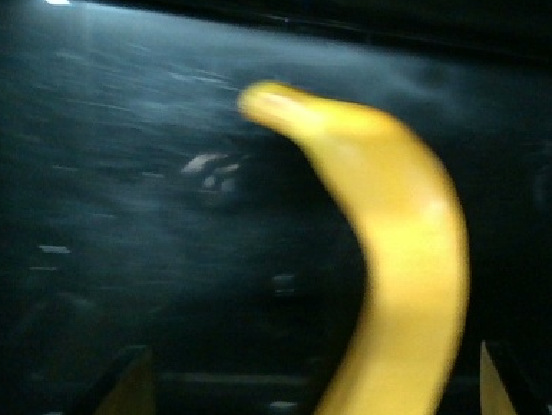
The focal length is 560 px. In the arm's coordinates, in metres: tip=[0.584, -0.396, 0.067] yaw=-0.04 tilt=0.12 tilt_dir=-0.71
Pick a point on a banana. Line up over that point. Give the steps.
Banana: pixel (402, 270)
Going straight down, the gripper lands at: (315, 265)
Offset right in the image ≈ 0.032 m
Offset up in the image ≈ 0.008 m
Image right, in the arm's axes = (cos(yaw), sin(yaw)) = (cos(-0.04), sin(-0.04)) = (0.999, -0.040)
Image up, in the arm's axes = (-sin(yaw), cos(yaw)) = (0.040, 0.999)
Move = offset right × image right + offset up × image up = 0.032 × (0.999, -0.040) + 0.008 × (0.040, 0.999) = (0.032, 0.007) m
Target = tip + move = (0.584, -0.396) + (0.032, 0.007) = (0.616, -0.389) m
Length of the move = √(0.032² + 0.007²) = 0.033 m
Lined up already (within 0.02 m)? 0.033 ≥ 0.02, so no
